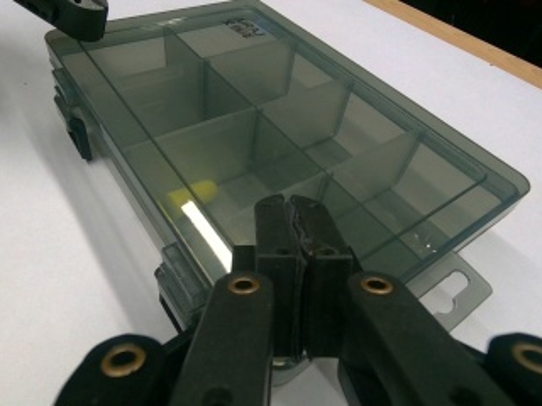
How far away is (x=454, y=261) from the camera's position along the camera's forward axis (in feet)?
0.433

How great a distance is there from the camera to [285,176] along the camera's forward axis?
0.175m

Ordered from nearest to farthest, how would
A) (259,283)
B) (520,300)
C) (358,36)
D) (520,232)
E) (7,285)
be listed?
(259,283), (7,285), (520,300), (520,232), (358,36)

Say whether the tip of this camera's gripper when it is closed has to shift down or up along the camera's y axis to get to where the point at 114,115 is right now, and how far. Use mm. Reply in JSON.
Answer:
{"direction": "up", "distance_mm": 44}

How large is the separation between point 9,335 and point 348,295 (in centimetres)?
12.8

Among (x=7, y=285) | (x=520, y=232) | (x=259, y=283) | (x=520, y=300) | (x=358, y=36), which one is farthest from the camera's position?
(x=358, y=36)

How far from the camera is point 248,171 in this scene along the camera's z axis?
195 mm

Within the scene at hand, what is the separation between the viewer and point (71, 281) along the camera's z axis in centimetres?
14.5

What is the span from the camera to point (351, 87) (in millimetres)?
199

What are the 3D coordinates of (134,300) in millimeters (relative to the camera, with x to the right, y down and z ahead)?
(-54, 39, 144)

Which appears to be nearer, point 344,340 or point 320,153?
point 344,340

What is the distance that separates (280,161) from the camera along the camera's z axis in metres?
0.174

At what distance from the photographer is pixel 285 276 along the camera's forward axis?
0.078m

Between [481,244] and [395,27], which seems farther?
[395,27]

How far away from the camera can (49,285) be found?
14.3 cm

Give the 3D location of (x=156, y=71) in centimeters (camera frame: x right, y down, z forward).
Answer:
(-5.6, -6.5, 17.9)

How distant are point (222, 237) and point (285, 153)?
66mm

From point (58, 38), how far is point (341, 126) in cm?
15.7

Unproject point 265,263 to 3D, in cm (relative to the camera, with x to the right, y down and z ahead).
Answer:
(-0.1, 1.3, 7.7)

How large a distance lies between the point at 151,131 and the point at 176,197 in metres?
0.037

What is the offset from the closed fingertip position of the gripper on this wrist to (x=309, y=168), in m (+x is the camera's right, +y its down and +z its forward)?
(0.012, -0.023, 0.045)

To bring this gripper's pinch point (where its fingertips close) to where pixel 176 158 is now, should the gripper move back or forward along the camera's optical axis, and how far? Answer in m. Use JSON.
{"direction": "forward", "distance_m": 0.045}

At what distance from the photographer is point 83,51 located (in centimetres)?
17.6

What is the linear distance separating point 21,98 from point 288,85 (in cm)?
16.7

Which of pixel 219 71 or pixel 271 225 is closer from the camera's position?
pixel 271 225

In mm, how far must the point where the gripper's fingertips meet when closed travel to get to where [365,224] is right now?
31

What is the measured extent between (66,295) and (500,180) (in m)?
0.180
